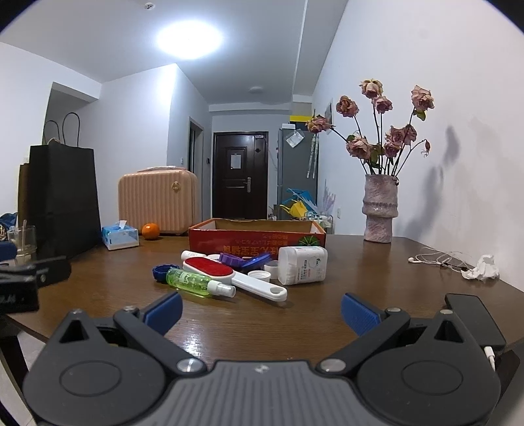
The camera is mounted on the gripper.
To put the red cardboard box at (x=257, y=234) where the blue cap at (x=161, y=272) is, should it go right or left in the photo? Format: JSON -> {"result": "left"}
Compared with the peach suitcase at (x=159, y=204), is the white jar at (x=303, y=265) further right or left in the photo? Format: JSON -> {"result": "right"}
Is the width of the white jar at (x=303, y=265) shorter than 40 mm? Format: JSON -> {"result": false}
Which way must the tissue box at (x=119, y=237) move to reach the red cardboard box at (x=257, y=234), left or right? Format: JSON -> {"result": "right"}
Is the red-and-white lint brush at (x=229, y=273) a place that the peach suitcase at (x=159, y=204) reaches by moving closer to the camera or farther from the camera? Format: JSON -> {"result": "closer"}
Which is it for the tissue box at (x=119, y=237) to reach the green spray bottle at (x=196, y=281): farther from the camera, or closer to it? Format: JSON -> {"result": "closer"}
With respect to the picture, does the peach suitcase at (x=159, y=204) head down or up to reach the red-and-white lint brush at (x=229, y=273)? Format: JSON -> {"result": "down"}
